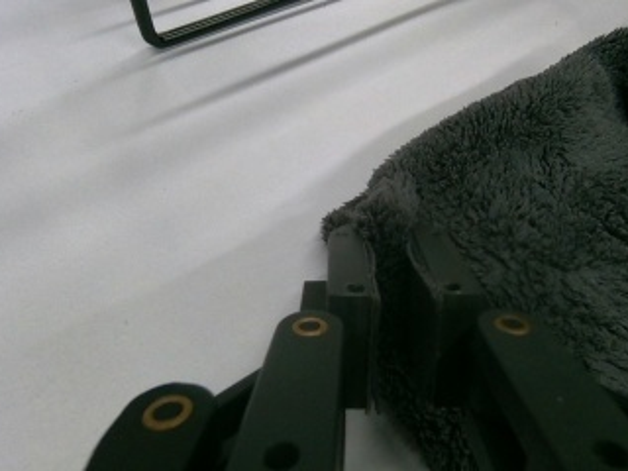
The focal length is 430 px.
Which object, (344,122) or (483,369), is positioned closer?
(483,369)

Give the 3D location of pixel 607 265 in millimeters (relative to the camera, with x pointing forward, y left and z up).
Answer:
(95, -68, -7)

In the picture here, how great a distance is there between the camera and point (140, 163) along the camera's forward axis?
119mm

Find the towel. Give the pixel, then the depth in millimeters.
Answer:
(591, 236), 97 millimeters

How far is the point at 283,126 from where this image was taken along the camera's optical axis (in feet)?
0.433

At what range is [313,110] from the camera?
0.447 feet

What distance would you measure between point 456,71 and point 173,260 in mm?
120

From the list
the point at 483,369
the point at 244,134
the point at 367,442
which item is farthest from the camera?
the point at 244,134

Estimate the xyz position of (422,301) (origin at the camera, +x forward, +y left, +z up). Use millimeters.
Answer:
(77, -20, -12)

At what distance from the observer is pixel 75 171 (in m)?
0.116

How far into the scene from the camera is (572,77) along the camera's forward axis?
11.9 centimetres

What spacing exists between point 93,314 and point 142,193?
3.4 cm

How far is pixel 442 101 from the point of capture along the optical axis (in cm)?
14.7

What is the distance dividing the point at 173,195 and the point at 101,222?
0.062ft

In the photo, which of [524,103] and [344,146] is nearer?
[524,103]

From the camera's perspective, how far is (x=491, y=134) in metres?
0.105

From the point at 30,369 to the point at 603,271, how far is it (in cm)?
13.0

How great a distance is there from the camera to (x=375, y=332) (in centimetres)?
7.7
